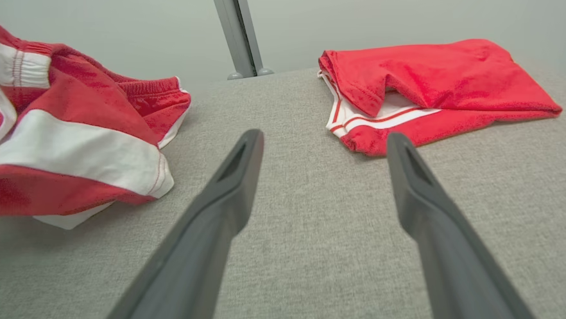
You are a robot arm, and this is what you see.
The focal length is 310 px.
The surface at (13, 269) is 0 centimeters above the table.
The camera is 18 centimeters above the table.
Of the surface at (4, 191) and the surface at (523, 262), the surface at (4, 191) is higher.
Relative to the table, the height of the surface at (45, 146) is 8 centimeters.
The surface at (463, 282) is 11 centimeters above the table.
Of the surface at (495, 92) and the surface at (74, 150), the surface at (74, 150) is higher.
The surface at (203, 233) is 12 centimeters above the table.
